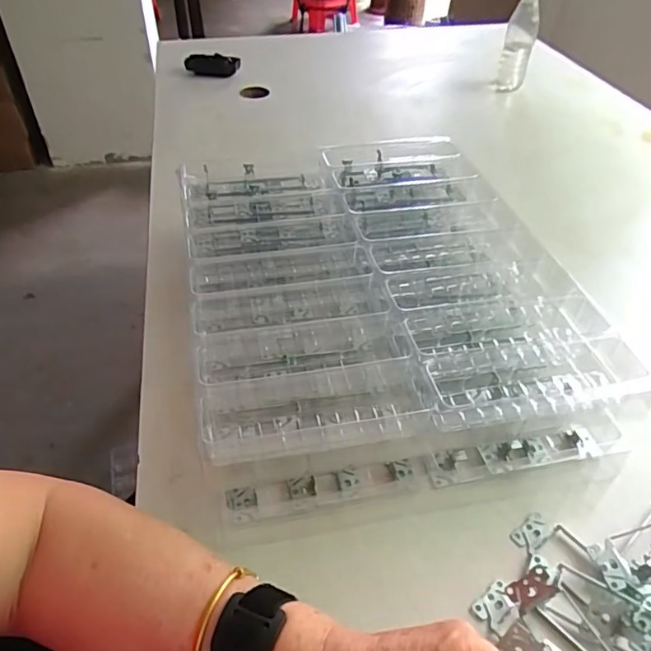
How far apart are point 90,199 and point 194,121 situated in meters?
0.996

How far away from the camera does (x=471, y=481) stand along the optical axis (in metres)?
0.439

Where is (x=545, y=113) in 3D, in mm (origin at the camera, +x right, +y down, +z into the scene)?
(383, -370, 964)

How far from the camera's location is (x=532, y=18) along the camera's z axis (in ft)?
3.200

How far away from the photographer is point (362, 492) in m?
0.425

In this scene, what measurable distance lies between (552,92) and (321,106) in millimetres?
522

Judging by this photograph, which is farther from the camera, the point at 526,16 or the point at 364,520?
the point at 526,16

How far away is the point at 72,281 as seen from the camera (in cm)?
168.6

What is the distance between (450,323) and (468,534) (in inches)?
7.07

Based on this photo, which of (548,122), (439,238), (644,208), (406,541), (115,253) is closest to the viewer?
(406,541)

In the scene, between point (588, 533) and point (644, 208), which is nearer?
point (588, 533)

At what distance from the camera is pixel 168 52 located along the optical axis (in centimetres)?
111.3

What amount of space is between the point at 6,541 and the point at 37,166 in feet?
7.481

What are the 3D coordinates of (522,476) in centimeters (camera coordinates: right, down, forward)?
(16.2, 12.6, 43.7)

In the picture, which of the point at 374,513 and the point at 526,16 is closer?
the point at 374,513

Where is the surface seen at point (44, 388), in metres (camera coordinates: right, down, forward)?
(-0.755, 0.169, 1.384)

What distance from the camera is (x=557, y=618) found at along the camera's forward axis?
35.7 cm

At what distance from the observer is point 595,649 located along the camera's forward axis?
1.130ft

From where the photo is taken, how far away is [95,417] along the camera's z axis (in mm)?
1348

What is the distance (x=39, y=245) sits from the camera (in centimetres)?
180.4

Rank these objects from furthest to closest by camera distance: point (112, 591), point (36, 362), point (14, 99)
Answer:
point (14, 99) > point (36, 362) > point (112, 591)

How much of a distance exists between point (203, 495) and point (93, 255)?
1.542 metres

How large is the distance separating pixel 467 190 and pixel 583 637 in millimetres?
457
